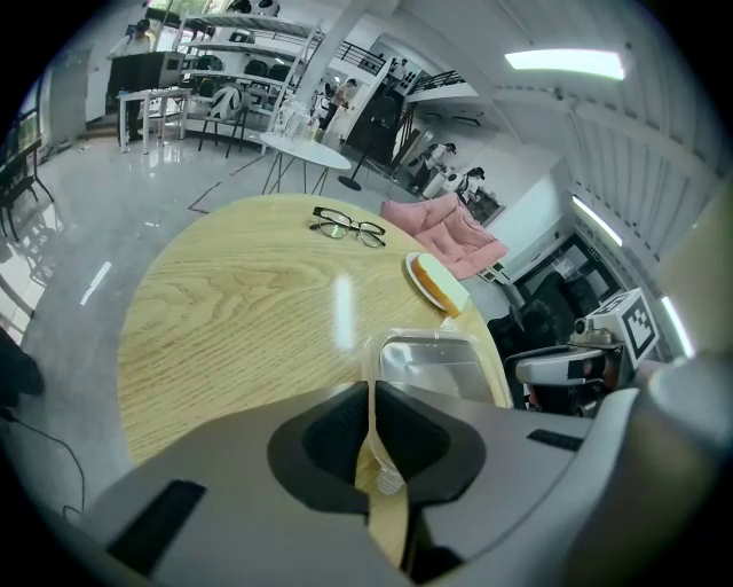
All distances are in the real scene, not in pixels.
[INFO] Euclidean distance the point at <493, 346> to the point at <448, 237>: 1.057 m.
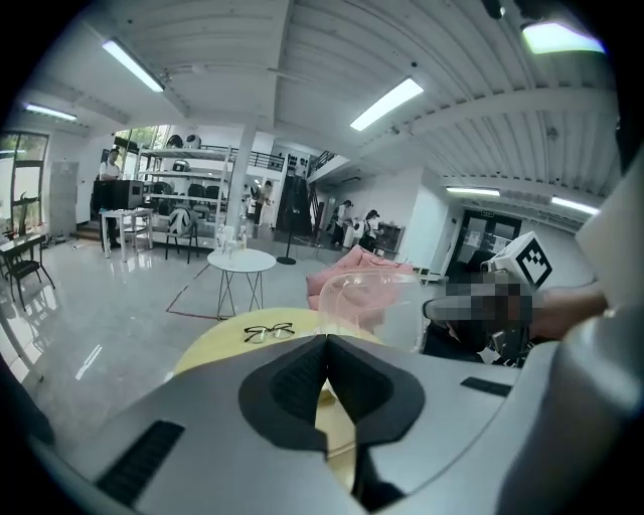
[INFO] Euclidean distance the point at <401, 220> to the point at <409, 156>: 1.467 m.
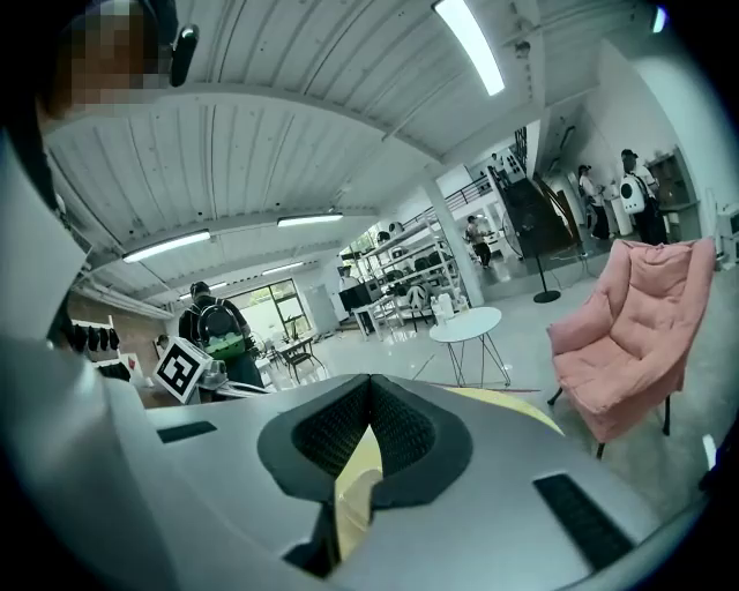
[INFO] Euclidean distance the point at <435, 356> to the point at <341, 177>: 3.058 m.
